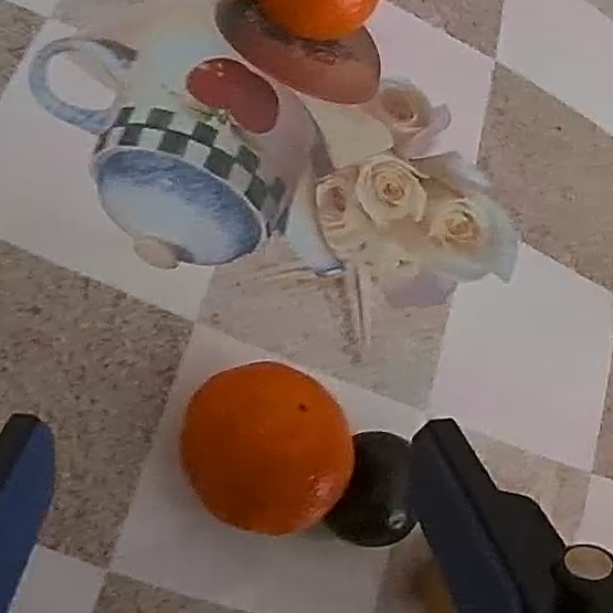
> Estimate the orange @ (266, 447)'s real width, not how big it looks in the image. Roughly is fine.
About 3 centimeters
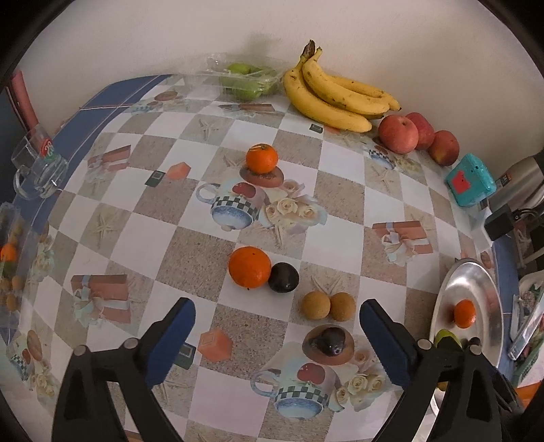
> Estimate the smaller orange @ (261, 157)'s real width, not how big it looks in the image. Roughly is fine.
About 4 centimeters
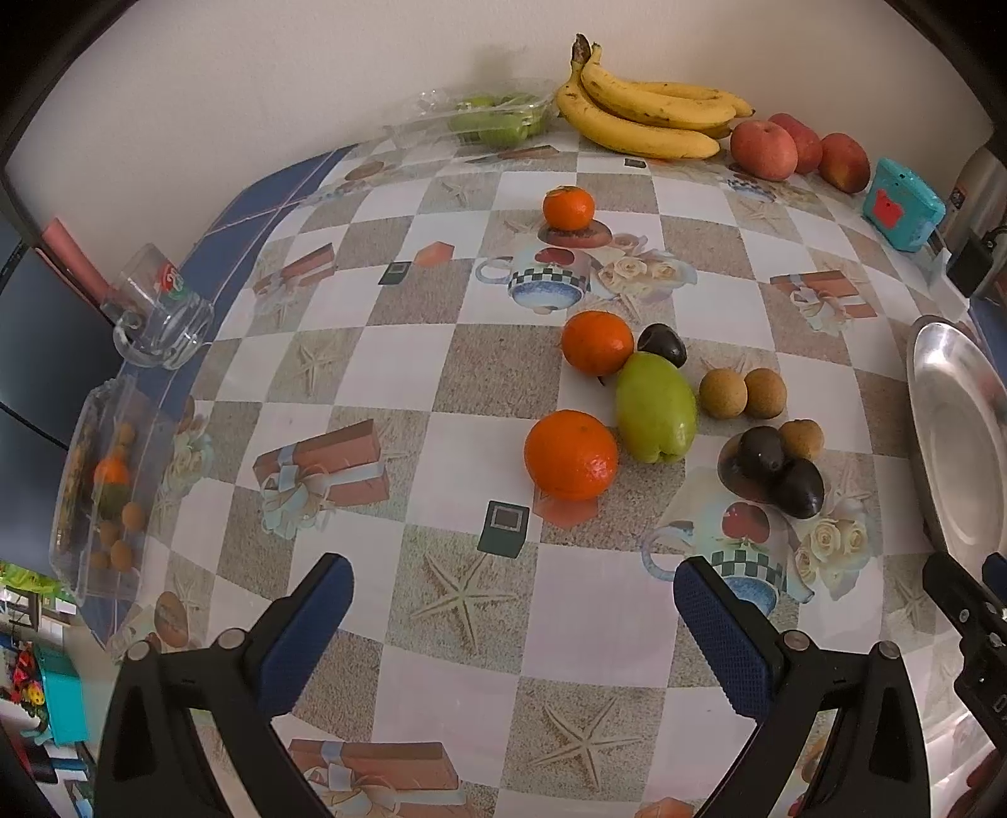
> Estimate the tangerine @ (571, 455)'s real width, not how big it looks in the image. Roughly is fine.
About 4 centimeters
